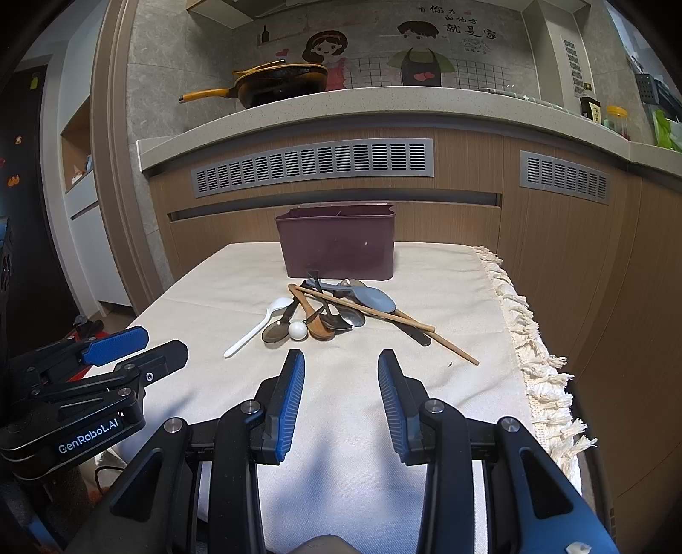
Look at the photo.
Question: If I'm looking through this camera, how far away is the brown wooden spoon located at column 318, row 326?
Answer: approximately 12.3 inches

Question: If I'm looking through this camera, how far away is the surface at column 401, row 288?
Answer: approximately 14.9 inches

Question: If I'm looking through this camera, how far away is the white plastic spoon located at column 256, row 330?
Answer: approximately 12.3 inches

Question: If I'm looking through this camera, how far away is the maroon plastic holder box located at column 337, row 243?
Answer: approximately 15.3 inches

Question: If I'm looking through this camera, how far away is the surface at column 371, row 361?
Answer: approximately 10.2 inches

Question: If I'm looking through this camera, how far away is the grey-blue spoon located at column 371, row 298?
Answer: approximately 13.0 inches

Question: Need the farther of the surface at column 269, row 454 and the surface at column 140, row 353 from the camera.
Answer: the surface at column 140, row 353

